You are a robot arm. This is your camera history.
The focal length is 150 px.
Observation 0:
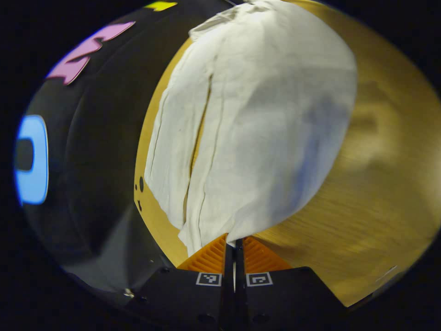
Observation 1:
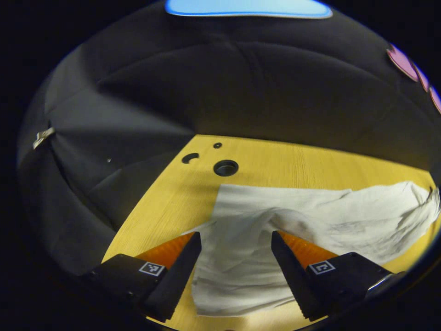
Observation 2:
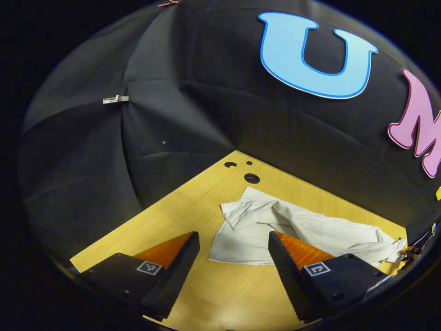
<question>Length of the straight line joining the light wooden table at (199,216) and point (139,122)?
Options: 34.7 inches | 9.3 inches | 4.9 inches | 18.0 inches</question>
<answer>18.0 inches</answer>
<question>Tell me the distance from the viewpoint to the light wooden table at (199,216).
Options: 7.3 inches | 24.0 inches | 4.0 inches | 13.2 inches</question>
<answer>13.2 inches</answer>
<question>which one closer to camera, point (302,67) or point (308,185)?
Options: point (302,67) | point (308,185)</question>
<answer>point (302,67)</answer>
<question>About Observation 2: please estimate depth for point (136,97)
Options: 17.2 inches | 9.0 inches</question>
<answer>17.2 inches</answer>
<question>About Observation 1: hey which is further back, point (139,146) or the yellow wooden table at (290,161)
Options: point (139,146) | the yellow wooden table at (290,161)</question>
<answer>point (139,146)</answer>
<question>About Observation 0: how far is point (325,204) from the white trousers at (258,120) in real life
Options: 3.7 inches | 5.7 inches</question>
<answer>3.7 inches</answer>
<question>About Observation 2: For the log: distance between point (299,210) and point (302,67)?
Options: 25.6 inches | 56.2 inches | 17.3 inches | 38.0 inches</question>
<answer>17.3 inches</answer>
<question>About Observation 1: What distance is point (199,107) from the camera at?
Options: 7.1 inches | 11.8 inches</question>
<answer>11.8 inches</answer>
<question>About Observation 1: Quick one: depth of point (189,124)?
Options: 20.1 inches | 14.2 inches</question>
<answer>14.2 inches</answer>
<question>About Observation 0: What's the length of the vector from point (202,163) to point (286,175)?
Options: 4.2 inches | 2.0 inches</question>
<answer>4.2 inches</answer>
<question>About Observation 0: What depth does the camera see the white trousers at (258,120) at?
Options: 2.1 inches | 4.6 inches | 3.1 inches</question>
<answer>4.6 inches</answer>
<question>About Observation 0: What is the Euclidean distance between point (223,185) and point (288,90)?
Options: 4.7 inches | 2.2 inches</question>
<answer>4.7 inches</answer>
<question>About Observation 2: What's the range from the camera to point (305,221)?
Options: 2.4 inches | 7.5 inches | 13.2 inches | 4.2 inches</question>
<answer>13.2 inches</answer>
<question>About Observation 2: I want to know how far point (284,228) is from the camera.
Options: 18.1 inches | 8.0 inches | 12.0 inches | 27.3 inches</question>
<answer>12.0 inches</answer>
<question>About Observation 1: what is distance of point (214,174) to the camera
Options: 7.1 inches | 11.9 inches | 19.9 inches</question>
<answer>11.9 inches</answer>
